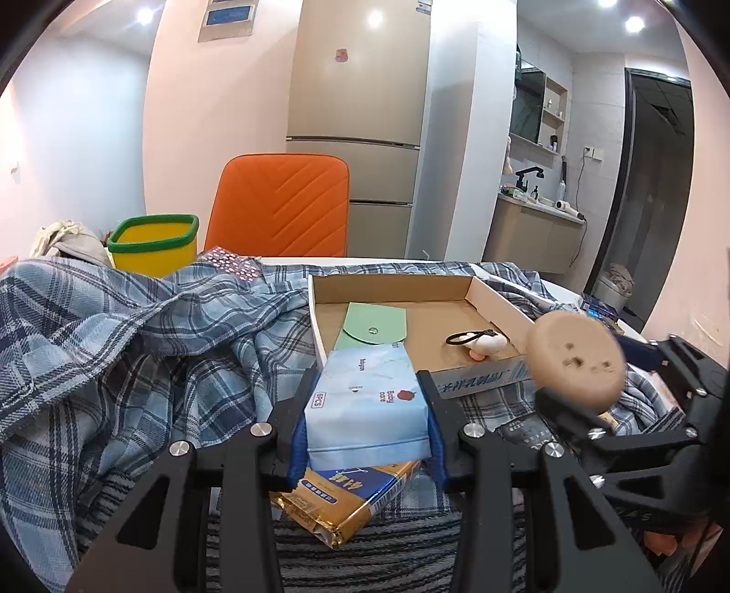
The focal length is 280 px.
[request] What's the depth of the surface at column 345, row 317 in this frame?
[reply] Approx. 33.0 cm.
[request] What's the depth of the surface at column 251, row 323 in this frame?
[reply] Approx. 27.0 cm.
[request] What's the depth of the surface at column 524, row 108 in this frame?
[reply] Approx. 130.0 cm.
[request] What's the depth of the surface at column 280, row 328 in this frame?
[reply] Approx. 30.8 cm.
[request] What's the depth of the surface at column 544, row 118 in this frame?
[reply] Approx. 136.2 cm.
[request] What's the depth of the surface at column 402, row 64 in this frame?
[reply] Approx. 77.7 cm.
